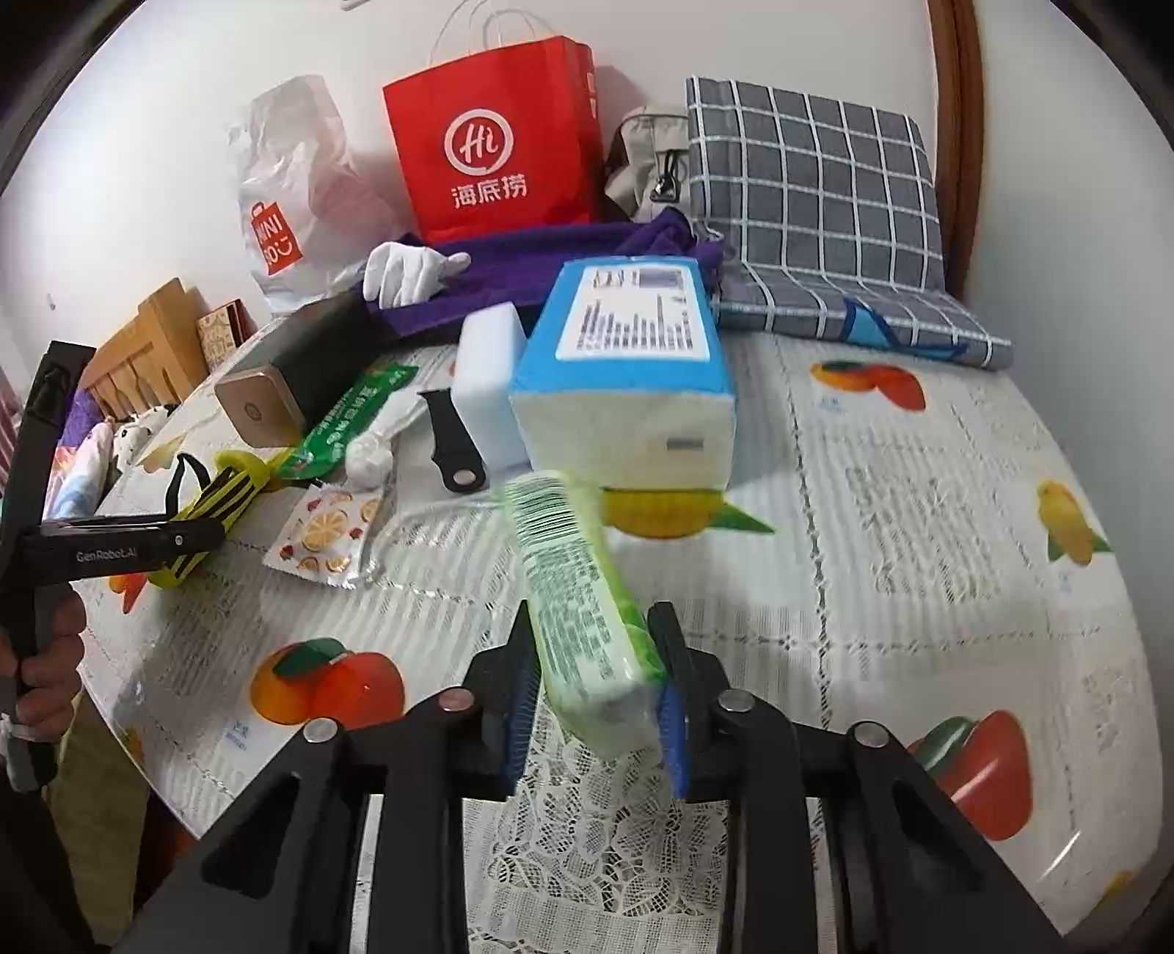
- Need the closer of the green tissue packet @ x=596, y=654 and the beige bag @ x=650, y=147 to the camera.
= green tissue packet
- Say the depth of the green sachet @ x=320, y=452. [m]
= 0.25
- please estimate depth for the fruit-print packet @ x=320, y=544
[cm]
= 19
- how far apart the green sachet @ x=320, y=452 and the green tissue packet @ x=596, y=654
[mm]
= 242
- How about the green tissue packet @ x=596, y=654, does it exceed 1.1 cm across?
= Yep
